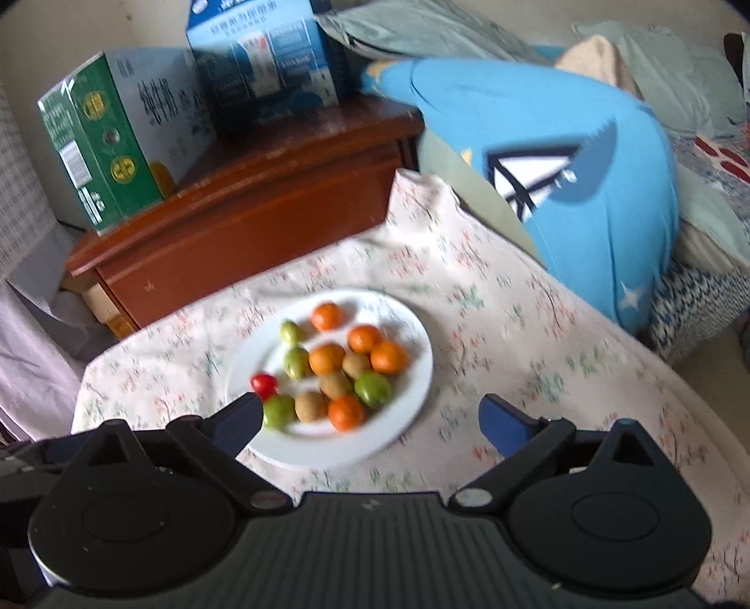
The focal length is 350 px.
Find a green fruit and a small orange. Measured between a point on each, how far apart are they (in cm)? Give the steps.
Green fruit: pixel (373, 388), depth ≈ 28.3 cm
Small orange: pixel (389, 358), depth ≈ 30.3 cm
Gap in the image plane ≈ 2.6 cm
Depth gap = 30.3 - 28.3 = 2.0 cm
Straight-line distance = sqrt(gap in the image plane^2 + depth gap^2) = sqrt(2.6^2 + 2.0^2) = 3.3 cm
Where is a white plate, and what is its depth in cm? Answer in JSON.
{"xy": [300, 447], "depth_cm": 27.7}
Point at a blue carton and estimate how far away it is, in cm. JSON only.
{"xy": [266, 62], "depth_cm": 44.5}
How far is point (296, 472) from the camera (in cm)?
26.9
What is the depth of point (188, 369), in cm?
38.2
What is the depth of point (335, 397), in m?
0.290
